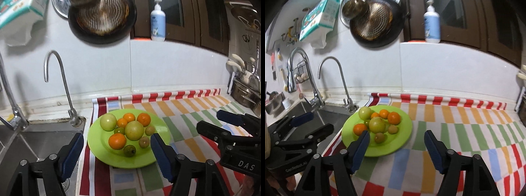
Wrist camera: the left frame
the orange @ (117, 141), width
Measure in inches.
1.6 inches
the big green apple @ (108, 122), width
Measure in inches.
1.9 inches
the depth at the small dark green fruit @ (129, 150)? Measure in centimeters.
22.6 centimeters
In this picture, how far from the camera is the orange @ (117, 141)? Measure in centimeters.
24.6 centimeters
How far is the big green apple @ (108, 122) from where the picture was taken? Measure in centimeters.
30.0 centimeters
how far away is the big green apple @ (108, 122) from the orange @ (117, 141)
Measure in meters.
0.070 meters
